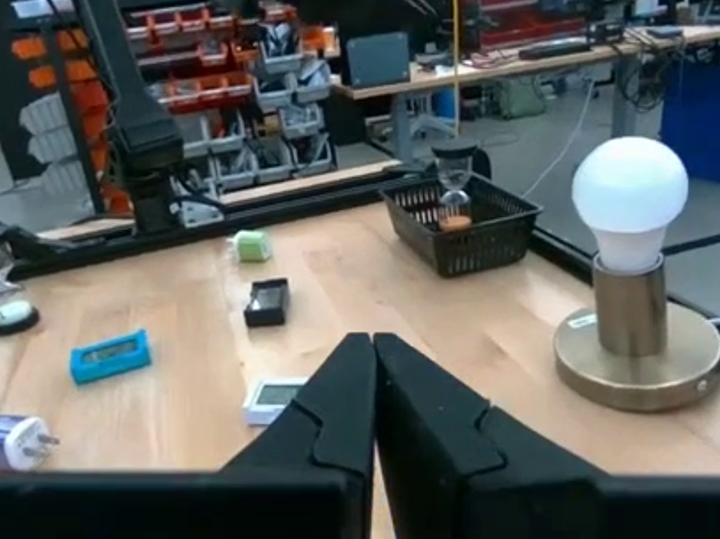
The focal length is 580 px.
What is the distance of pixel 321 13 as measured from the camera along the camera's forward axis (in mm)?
378

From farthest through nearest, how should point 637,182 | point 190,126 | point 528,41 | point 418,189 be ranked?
point 528,41 → point 190,126 → point 418,189 → point 637,182

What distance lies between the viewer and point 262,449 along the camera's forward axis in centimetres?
6.3

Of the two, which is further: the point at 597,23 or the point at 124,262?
the point at 597,23

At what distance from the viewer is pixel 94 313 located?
21.96 inches

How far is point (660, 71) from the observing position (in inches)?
115.48

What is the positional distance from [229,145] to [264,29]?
0.460 meters

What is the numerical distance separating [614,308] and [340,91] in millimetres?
1988

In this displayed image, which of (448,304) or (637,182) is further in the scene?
(448,304)

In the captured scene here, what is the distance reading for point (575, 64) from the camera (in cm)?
243.1

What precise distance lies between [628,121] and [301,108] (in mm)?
1702

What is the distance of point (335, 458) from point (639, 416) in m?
0.352

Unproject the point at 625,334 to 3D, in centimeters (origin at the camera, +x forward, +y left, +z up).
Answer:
(37.2, -16.5, -4.1)

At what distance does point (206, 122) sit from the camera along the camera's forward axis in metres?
2.205

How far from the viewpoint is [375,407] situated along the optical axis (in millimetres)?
80

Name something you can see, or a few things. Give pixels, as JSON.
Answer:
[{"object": "black tray", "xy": [457, 218]}]

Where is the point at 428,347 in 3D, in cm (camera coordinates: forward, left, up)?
(44.9, -5.2, -6.0)

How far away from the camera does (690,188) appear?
298.3cm
